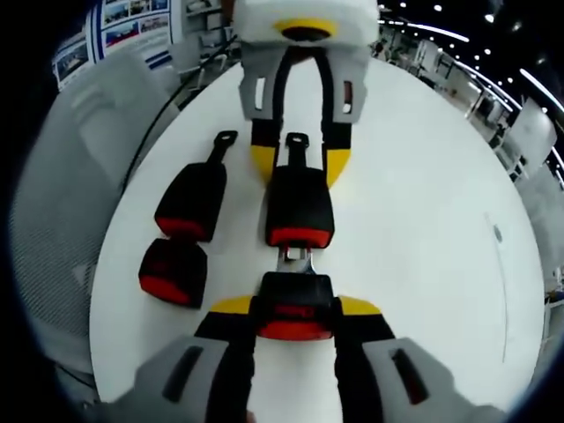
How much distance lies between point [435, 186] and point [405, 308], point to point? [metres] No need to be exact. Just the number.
0.20
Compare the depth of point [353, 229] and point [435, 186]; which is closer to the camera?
point [353, 229]
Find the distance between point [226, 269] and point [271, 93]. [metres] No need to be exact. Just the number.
0.14
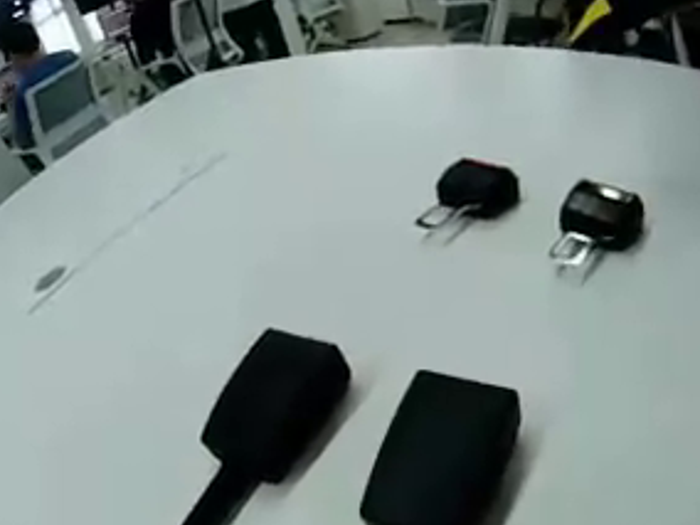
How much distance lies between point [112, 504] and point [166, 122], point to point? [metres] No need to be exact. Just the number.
0.70
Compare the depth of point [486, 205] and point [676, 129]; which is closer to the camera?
point [486, 205]
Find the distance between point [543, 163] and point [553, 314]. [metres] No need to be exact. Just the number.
0.18
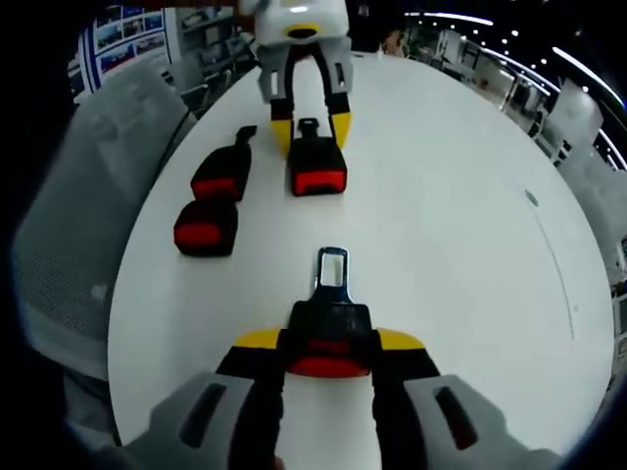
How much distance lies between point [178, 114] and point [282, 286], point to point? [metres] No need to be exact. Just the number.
0.36
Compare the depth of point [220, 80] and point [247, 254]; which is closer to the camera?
point [247, 254]
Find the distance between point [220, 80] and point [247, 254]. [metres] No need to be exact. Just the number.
2.47
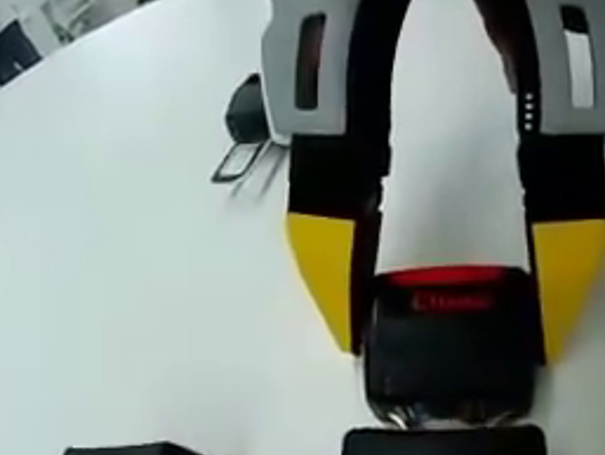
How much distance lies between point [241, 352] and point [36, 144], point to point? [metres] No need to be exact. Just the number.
0.35
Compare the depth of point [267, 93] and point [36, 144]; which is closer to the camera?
point [267, 93]
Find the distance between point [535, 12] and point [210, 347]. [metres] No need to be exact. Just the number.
0.15
